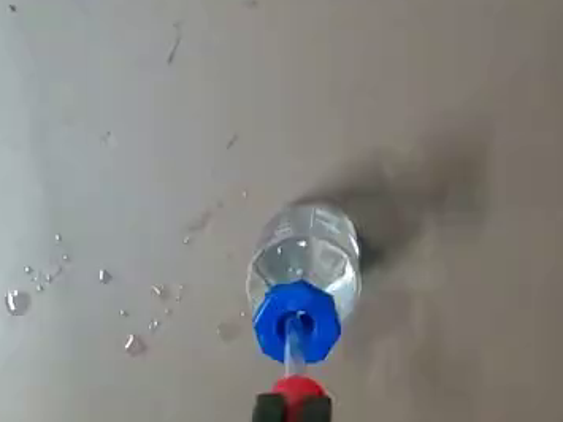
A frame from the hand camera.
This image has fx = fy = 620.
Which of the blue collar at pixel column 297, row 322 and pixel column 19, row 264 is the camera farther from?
pixel column 19, row 264
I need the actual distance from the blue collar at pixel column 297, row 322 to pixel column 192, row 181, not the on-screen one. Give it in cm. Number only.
12.9
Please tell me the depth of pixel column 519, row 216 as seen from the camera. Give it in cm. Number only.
34.0
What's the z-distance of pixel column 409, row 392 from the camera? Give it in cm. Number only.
37.7
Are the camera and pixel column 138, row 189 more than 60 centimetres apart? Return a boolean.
False
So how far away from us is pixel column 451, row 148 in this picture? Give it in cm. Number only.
33.3
